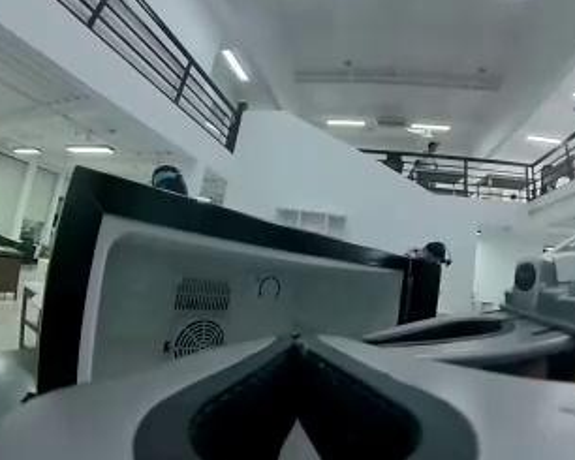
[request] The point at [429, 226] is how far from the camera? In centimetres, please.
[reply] 386.1 centimetres.
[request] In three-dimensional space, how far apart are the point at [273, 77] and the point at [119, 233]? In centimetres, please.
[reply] 694.3 centimetres.
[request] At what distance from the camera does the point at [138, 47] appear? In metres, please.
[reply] 2.736 metres.
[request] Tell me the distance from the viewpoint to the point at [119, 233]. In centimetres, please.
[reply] 15.3 centimetres.
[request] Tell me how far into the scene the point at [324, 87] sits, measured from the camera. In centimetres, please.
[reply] 691.8 centimetres.
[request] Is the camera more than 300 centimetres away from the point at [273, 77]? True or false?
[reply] True.
